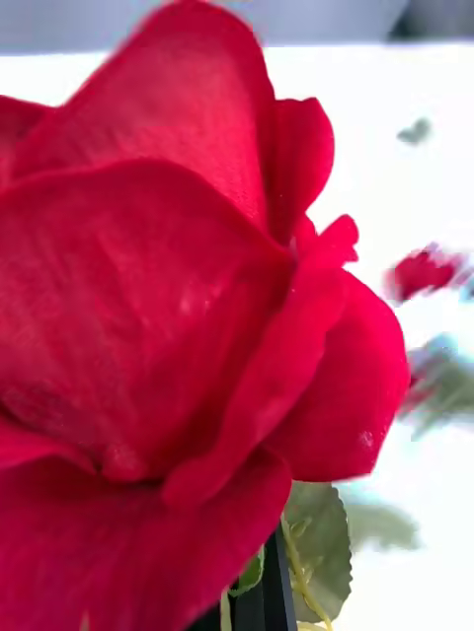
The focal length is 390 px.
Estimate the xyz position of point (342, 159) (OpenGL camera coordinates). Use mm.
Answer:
(136, 200, -490)

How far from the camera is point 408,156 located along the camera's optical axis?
0.541m

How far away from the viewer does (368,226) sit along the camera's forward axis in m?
0.468

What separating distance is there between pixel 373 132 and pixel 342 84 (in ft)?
0.277

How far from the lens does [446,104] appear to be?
24.59 inches

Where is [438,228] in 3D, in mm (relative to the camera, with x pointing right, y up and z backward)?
(273, 118, -515)

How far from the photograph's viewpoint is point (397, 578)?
34.0 cm

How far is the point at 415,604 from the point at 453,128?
25.37 inches

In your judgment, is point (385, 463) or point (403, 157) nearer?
point (385, 463)

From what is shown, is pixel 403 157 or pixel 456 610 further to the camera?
pixel 403 157

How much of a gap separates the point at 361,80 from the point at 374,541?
1.956 feet

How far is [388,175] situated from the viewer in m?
0.513

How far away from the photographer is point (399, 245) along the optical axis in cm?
47.6

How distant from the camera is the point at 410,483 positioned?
1.231 feet

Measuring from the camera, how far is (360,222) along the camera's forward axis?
46.5cm

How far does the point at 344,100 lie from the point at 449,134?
0.197 metres

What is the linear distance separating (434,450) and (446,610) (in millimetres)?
139

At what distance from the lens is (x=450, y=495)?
388 millimetres

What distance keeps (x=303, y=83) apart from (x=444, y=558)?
57.0 centimetres

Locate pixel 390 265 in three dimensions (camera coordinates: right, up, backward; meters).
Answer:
(0.186, 0.060, -0.461)
